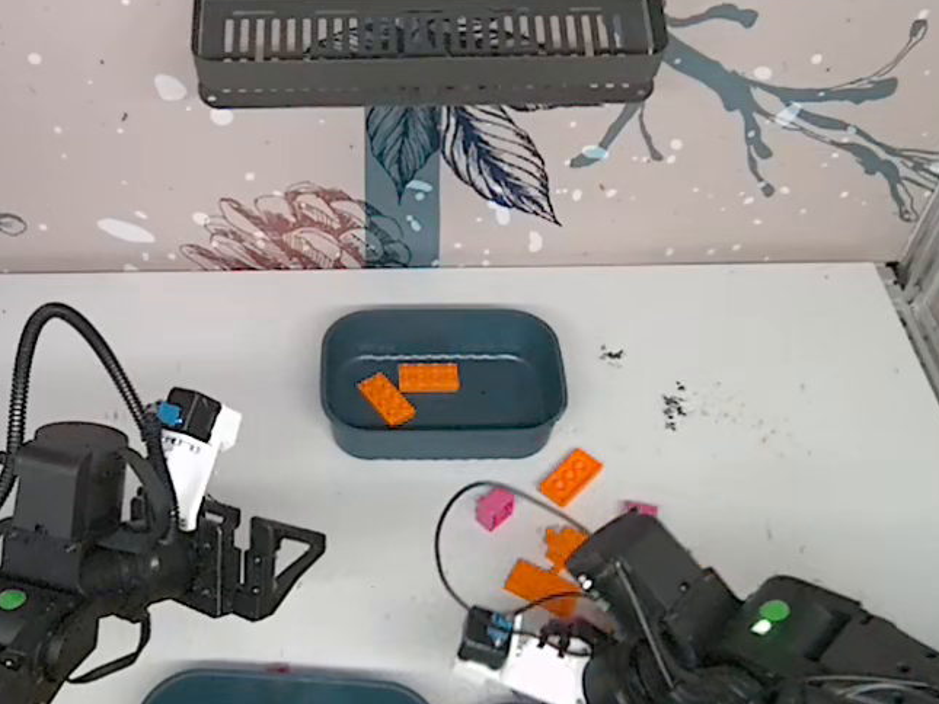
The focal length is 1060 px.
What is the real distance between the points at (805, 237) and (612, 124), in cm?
29.5
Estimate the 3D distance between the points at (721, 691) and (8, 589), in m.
0.403
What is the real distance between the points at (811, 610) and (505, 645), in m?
0.195
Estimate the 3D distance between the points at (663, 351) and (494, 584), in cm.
36.3
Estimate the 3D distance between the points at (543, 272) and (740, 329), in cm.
23.5
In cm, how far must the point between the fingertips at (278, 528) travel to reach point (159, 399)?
15.1
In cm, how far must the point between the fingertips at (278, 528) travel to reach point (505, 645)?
20.0
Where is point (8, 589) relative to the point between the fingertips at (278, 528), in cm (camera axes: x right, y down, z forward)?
-13.7, 0.3, -20.7
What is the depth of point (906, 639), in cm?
55.5
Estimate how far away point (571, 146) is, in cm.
116.8
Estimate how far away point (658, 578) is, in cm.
63.8
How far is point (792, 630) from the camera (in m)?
0.581
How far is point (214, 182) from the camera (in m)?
1.192
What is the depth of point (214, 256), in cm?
128.0
